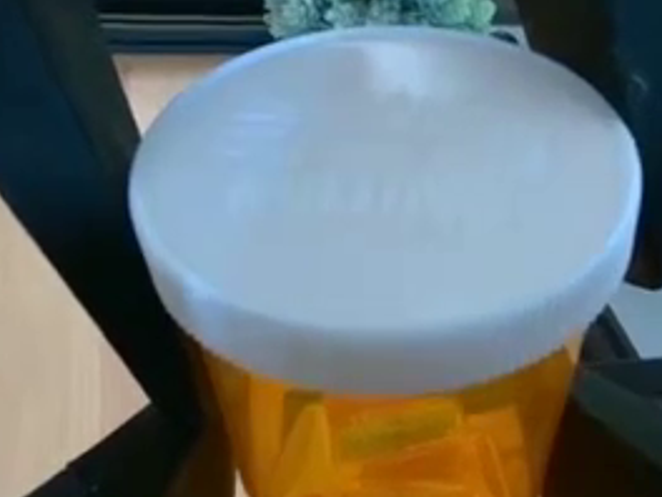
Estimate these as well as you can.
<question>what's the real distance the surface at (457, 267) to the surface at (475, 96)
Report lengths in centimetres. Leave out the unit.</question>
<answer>2.5</answer>
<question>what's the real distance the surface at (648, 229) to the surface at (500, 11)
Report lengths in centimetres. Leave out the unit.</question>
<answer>51.1</answer>
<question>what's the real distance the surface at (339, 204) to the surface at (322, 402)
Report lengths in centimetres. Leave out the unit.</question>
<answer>1.9</answer>
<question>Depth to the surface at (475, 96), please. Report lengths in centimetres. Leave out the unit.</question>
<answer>8.9</answer>
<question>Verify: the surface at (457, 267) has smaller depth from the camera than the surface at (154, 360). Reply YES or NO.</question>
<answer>YES</answer>
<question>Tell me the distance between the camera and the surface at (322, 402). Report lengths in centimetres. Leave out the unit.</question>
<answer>7.8</answer>
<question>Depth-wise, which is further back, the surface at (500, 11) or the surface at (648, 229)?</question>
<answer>surface at (500, 11)</answer>
